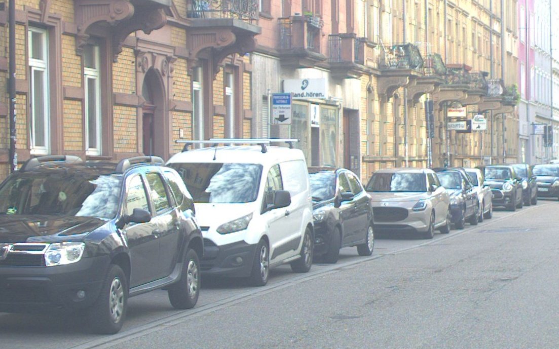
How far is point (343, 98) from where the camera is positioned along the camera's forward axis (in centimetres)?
4855

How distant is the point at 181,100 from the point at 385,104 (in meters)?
22.3

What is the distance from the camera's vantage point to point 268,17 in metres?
37.3

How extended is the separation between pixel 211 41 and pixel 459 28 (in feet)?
121

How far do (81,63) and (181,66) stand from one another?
5.43m

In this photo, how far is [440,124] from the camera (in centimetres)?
6638

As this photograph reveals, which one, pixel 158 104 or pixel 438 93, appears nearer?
pixel 158 104

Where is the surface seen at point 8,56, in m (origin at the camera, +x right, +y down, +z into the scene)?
(-4.03, -1.74, 25.95)

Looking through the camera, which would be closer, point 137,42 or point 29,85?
point 29,85

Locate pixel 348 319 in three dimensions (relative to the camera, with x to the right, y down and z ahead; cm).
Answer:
(69, 145, 1744)

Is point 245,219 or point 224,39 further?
point 224,39

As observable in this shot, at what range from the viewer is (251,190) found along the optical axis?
79.5 feet

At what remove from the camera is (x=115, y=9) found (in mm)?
29353

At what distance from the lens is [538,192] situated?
195 feet

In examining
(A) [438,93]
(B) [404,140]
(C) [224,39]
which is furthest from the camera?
(A) [438,93]

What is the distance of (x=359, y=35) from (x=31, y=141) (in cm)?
2322

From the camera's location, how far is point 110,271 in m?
16.2

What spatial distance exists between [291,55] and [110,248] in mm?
27259

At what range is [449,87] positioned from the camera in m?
63.4

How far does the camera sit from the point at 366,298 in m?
20.1

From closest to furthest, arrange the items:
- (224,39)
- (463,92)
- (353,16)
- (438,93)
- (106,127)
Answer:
1. (106,127)
2. (224,39)
3. (353,16)
4. (438,93)
5. (463,92)

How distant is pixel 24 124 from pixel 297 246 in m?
5.54

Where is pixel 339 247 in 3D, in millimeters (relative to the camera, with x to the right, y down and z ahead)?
(938, 1137, 27043)
